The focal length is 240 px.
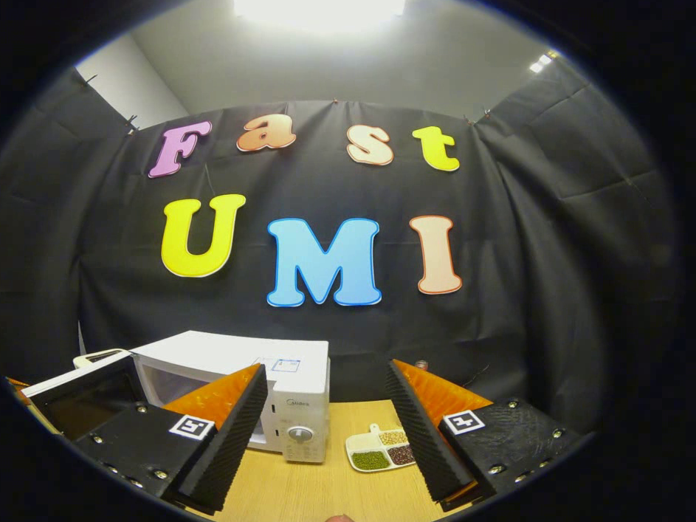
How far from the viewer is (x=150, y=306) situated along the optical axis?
605mm

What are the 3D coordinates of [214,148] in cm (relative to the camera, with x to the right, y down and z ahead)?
(-52.9, -53.1, 75.0)

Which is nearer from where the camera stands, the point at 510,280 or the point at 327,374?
the point at 327,374

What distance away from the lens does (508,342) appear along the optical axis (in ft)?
2.248

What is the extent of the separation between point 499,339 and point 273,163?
3.618ft

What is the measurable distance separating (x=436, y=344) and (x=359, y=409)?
343 mm

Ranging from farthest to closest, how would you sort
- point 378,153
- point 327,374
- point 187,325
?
1. point 378,153
2. point 187,325
3. point 327,374

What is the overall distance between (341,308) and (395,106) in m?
1.086

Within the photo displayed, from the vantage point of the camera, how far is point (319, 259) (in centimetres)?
72.6

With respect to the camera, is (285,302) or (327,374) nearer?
(327,374)

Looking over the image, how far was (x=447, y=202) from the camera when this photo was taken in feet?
2.696

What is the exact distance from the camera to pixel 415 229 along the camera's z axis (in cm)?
78.6

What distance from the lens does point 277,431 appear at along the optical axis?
11.14 inches

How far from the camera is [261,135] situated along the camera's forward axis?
78.4 cm

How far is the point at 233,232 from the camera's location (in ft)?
2.306

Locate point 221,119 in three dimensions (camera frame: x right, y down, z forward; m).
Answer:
(-0.553, -0.744, 0.780)

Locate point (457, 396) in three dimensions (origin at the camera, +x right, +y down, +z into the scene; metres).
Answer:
(0.059, 0.077, 0.094)

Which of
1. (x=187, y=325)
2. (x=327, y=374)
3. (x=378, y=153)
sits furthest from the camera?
(x=378, y=153)

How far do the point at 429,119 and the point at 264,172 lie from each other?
836 millimetres

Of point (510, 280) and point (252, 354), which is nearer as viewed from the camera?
point (252, 354)

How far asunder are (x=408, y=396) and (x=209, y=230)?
2.599 ft

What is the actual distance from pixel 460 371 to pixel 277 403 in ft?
2.214

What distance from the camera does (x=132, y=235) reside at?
63.1 cm
